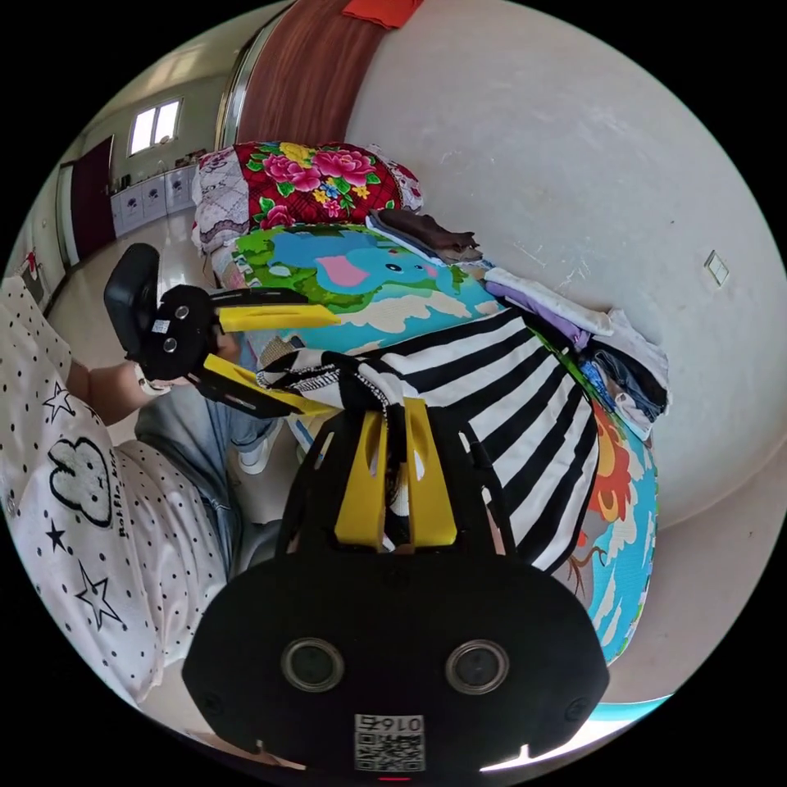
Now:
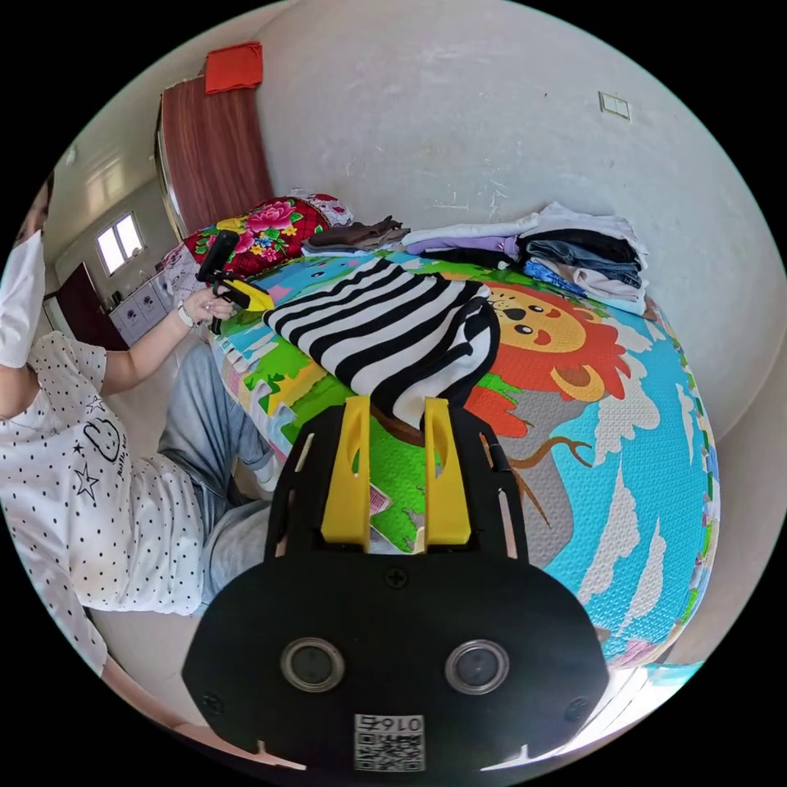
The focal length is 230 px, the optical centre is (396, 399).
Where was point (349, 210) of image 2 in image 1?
[424, 197]
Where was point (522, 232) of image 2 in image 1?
[596, 334]
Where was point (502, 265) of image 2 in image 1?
[565, 350]
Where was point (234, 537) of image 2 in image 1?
hidden
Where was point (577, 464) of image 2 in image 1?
[599, 565]
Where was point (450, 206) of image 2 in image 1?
[530, 254]
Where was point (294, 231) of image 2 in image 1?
[366, 194]
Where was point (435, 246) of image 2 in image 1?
[517, 300]
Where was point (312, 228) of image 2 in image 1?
[385, 200]
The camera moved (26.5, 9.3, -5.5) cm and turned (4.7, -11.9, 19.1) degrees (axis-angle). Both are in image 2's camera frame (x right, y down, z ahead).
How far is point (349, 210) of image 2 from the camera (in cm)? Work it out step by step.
In image 1: (424, 197)
Lens distortion: too large to triangulate
Depth ~ 102.7 cm
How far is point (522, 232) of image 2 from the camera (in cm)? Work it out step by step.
In image 1: (596, 334)
Lens distortion: too large to triangulate
Depth ~ 47.9 cm
